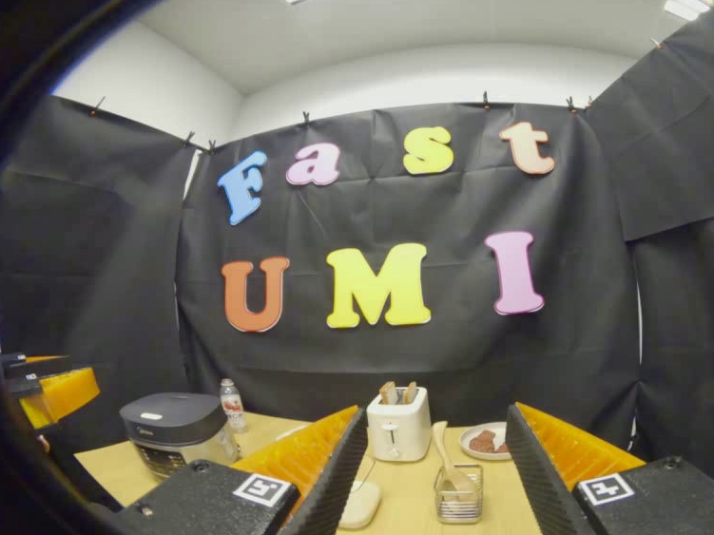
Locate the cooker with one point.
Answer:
[175,429]

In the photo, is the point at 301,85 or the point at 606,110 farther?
the point at 301,85

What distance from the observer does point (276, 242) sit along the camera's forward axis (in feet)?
3.832

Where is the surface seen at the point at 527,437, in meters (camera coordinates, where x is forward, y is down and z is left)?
(0.094, 0.082, -0.067)

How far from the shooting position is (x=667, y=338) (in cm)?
52.8

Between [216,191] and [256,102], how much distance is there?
38.18 inches

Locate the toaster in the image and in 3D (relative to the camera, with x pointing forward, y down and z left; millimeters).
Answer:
(397,426), at (583, 395, -72)

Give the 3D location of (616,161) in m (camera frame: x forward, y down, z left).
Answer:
(0.771, -0.500, -0.930)

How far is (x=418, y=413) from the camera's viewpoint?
60.6 centimetres

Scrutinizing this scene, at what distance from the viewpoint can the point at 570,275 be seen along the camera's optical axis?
2.716 ft

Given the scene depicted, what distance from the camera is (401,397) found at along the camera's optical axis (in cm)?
74.7

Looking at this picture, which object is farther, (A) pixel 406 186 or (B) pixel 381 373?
(A) pixel 406 186

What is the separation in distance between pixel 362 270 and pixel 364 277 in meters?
0.032

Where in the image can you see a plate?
[465,441]

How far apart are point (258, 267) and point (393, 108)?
3.190ft

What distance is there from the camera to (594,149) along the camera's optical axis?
86.8cm

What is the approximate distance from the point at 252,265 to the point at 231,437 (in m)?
0.749

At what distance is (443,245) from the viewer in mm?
1016

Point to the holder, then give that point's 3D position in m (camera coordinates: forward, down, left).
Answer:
(458, 495), at (0.320, 0.393, -0.127)

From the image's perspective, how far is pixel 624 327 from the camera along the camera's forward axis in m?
0.698
